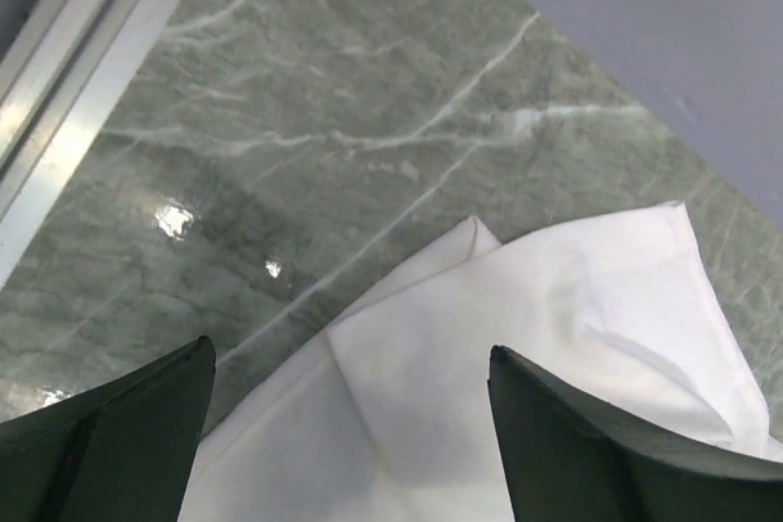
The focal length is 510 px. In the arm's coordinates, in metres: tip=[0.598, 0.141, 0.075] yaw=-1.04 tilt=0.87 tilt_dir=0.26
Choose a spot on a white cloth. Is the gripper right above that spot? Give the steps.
White cloth: pixel (350, 481)
Spot straight below the gripper: (316, 333)
Gap right in the image ≈ 0.015 m
Gap up in the image ≈ -0.063 m
Image right, in the arm's axes = (cos(yaw), sin(yaw)) = (cos(-1.04), sin(-1.04)) = (0.506, -0.862)
Image up, in the arm's axes = (-sin(yaw), cos(yaw)) = (0.862, 0.506)
Move = gap right × image right + gap up × image up = 0.015 × (0.506, -0.862) + (-0.063) × (0.862, 0.506) = (-0.047, -0.045) m
New position = tip + move = (0.598, 0.141) + (-0.047, -0.045) = (0.551, 0.096) m
Length of the move = √((-0.047)² + (-0.045)²) = 0.065 m
Lined up (within 0.02 m)? 0.065 ≥ 0.02, so no
